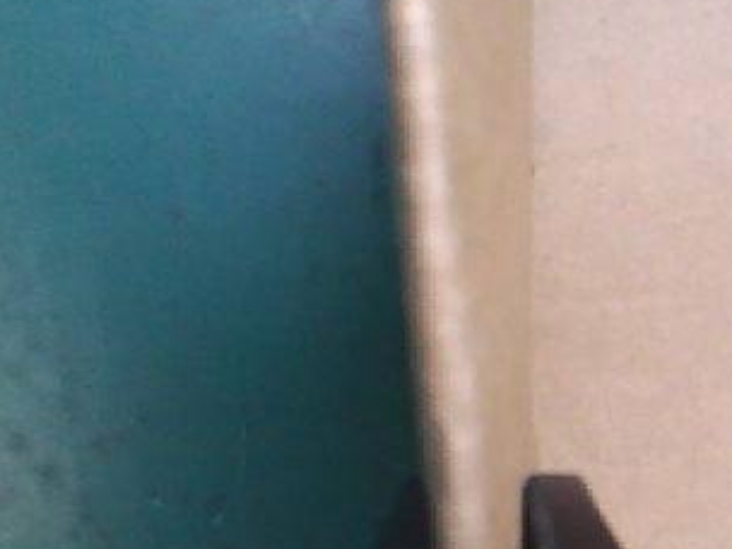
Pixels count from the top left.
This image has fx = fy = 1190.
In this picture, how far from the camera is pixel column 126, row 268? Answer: It's roughly 191 mm from the lens.
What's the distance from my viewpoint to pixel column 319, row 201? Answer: It's roughly 186 mm from the lens.
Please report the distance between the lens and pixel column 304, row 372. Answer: Pixel column 304, row 372 sits about 191 mm away.
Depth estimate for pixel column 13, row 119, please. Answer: Roughly 189 mm from the viewpoint.
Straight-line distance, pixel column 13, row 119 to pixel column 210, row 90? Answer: Just about 30 mm.
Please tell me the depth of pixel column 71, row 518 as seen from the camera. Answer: 198 mm from the camera.
